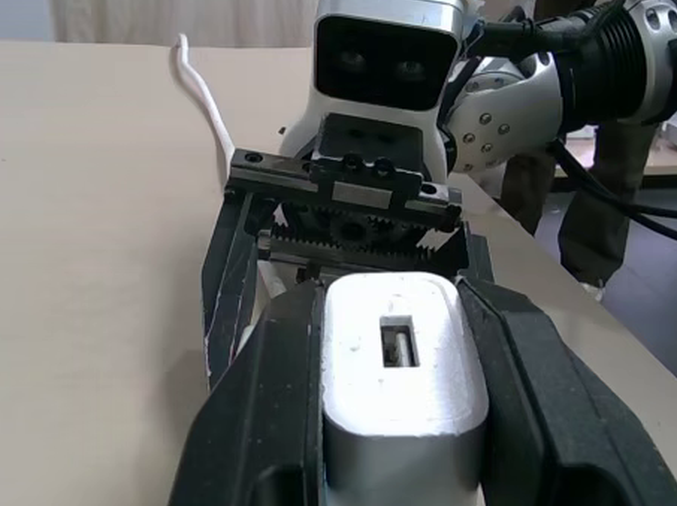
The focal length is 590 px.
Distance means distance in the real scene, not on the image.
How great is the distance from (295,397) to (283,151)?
152 millimetres

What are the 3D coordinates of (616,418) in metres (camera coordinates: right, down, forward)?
(0.030, 0.018, 0.064)

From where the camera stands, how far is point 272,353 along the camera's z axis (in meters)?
0.074

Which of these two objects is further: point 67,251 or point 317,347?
point 67,251

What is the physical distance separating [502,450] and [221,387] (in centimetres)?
3.4

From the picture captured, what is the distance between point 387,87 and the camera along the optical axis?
0.573 ft

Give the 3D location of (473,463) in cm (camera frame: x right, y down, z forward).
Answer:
(1.7, 2.7, 7.5)

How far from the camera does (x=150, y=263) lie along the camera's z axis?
243 millimetres

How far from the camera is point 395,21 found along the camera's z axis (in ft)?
0.509

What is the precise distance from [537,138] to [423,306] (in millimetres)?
217

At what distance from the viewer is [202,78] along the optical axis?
478mm

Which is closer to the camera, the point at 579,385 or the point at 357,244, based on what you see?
the point at 579,385

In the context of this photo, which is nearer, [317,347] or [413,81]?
[317,347]

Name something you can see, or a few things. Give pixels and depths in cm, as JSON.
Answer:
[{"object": "white charger", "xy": [399, 385], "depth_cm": 7.7}]

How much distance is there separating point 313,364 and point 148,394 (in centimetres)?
12.6

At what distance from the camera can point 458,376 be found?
7.9 cm

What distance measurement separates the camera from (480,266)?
0.172 m

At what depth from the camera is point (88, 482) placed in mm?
154
